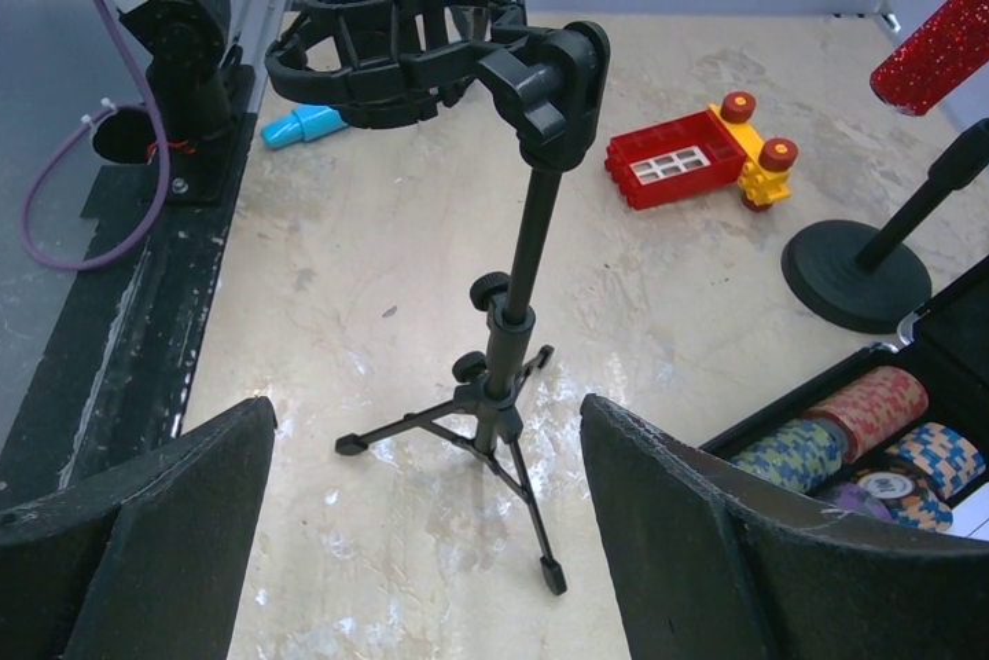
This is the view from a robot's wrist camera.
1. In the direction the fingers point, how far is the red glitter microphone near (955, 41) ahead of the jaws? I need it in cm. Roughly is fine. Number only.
25
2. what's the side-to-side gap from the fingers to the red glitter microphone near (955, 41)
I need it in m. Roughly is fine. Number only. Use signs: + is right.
0.29
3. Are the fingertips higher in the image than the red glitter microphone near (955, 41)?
no
